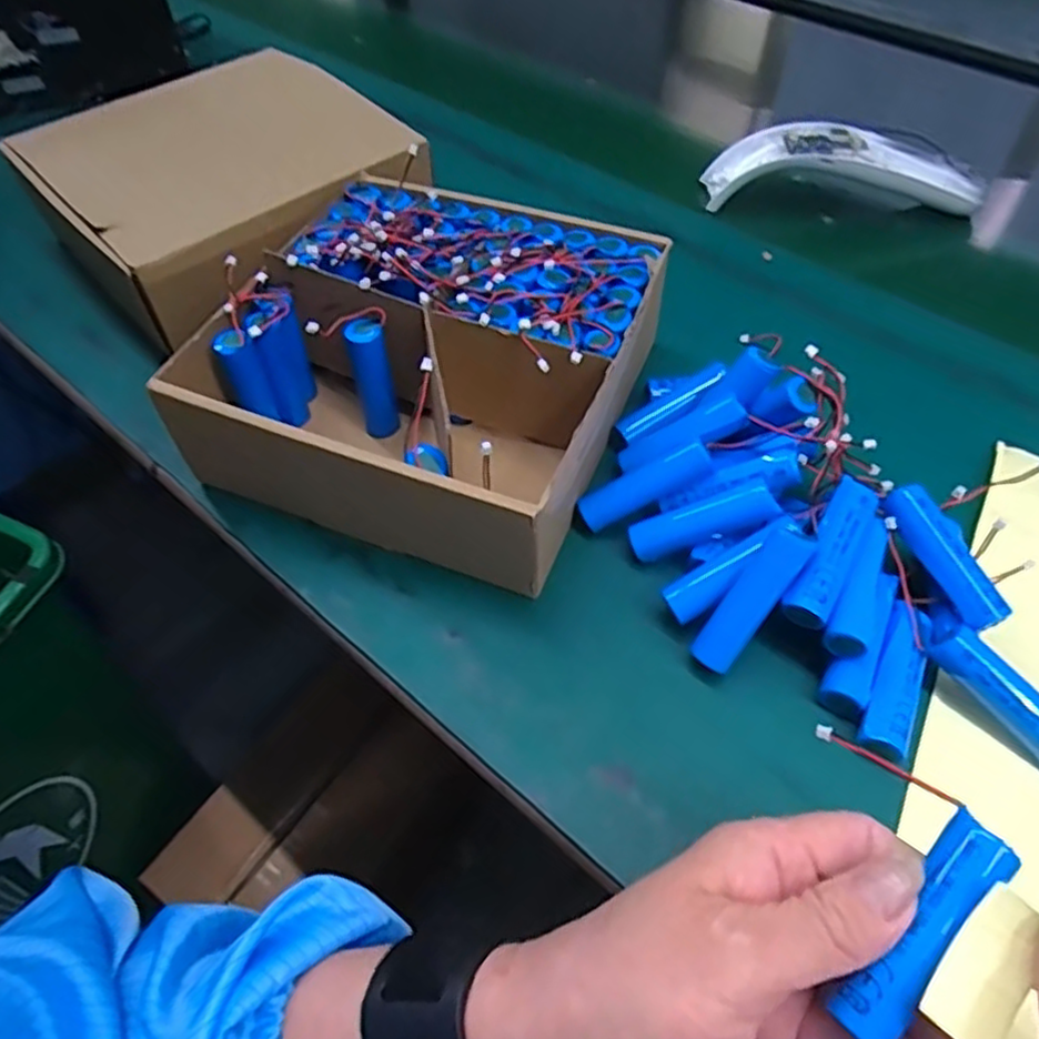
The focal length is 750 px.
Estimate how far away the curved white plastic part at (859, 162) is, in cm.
53.8
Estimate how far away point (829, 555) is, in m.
0.311
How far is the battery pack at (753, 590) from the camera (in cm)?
32.2
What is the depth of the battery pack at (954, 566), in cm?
32.2
